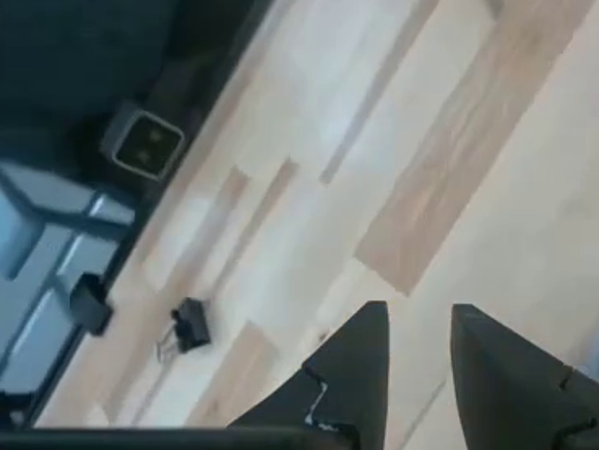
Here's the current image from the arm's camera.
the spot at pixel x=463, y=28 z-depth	30 centimetres
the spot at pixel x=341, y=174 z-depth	33 centimetres
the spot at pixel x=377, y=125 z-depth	32 centimetres
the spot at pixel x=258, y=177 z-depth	38 centimetres
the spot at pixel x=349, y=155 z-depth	33 centimetres
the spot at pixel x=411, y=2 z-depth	33 centimetres
